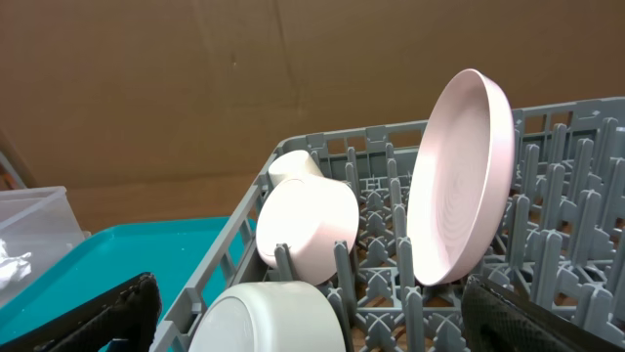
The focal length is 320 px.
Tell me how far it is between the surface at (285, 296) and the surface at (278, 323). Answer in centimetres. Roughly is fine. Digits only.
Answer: 2
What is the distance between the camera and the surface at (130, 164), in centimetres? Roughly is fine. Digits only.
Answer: 74
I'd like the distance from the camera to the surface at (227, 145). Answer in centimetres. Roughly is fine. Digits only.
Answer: 67
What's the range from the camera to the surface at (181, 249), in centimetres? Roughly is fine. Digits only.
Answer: 46
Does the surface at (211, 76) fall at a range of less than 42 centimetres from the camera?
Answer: No
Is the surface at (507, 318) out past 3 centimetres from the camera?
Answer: Yes
